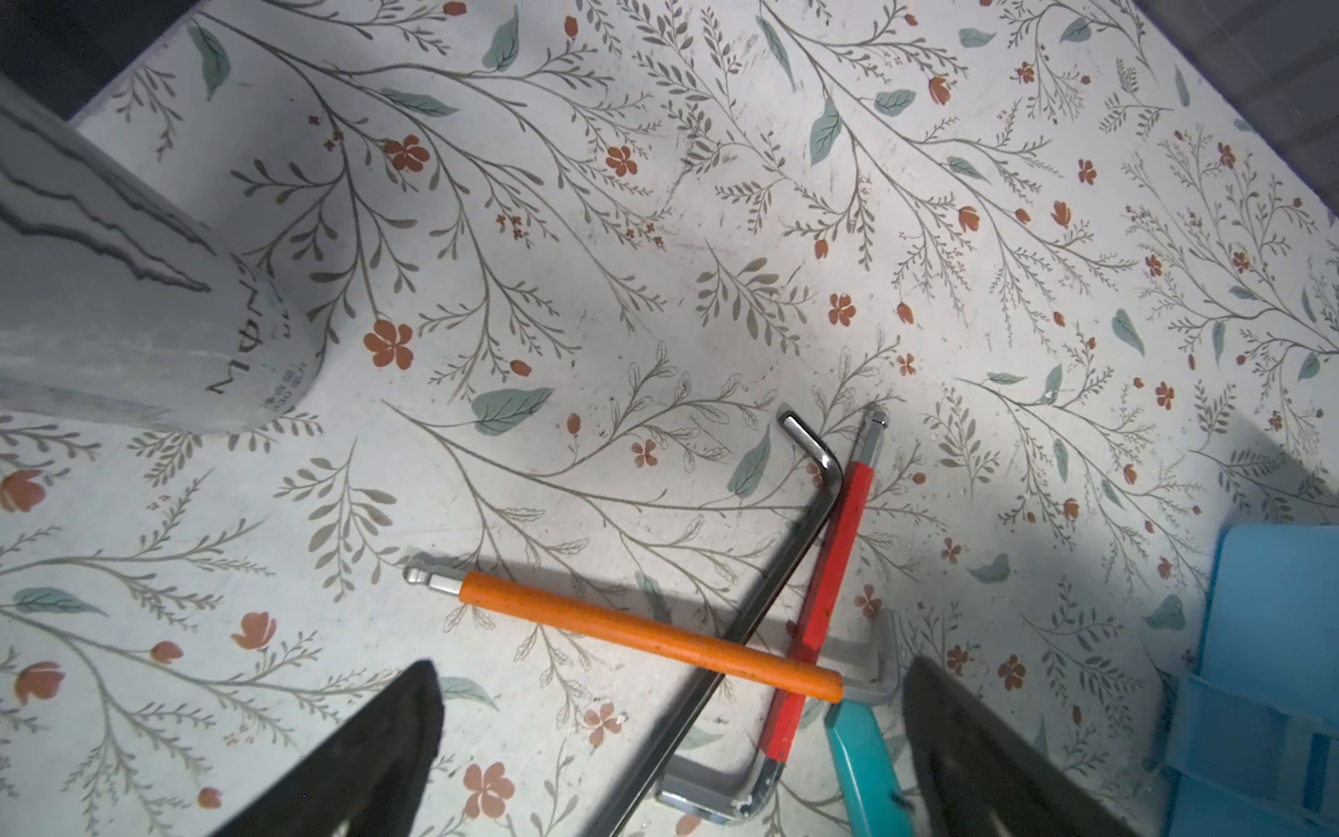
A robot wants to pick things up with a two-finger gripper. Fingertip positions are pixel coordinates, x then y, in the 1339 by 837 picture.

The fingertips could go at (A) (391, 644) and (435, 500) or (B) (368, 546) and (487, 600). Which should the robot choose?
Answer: A

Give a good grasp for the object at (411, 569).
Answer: [[391, 649], [445, 495]]

